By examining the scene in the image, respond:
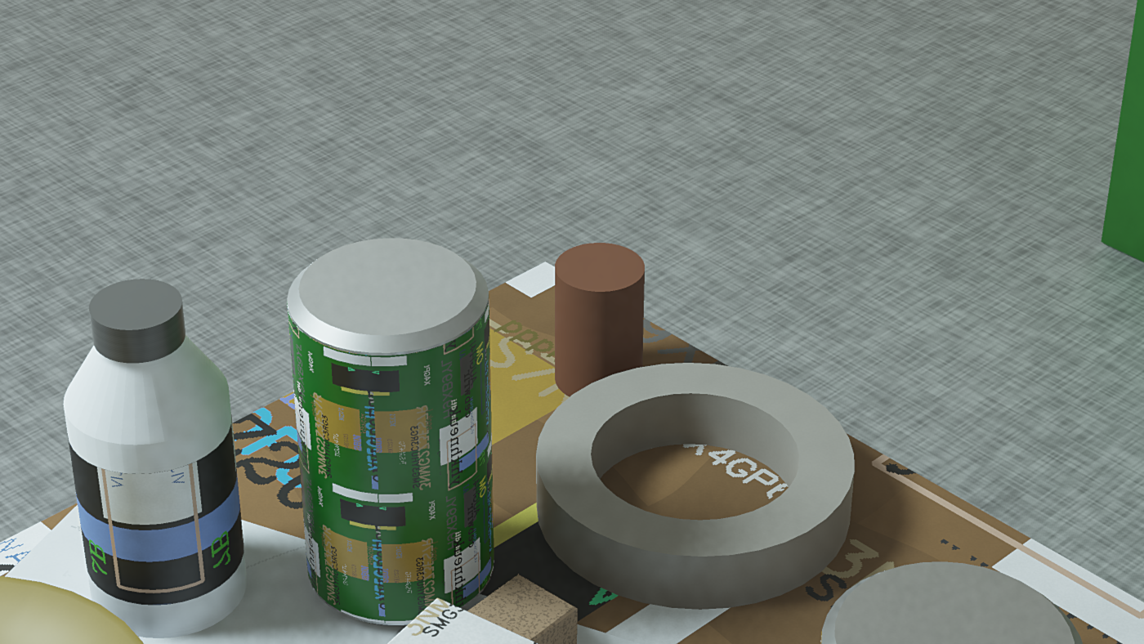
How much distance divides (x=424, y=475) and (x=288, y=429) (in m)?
0.15

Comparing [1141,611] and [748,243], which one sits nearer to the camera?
[1141,611]

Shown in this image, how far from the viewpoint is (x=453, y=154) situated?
2553mm

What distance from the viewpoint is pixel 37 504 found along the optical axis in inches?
81.14

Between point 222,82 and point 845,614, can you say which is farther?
point 222,82

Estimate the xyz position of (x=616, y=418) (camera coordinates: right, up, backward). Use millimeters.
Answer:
(17, -36, -900)

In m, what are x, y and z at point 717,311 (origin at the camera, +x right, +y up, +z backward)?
(0.139, 0.010, -2.309)

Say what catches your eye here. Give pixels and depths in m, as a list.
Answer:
- bottle [154, 467]: 0.786 m
- can [393, 427]: 0.780 m

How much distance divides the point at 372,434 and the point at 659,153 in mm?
1796

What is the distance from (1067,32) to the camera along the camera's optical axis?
279.0 cm

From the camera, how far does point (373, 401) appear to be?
77.4 centimetres

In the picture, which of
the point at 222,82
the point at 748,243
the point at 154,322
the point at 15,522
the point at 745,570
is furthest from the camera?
the point at 222,82

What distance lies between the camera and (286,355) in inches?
88.44

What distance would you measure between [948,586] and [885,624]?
0.098 ft

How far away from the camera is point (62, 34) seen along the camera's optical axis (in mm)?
2777

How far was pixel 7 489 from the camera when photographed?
6.816 feet

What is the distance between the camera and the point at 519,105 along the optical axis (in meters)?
2.64
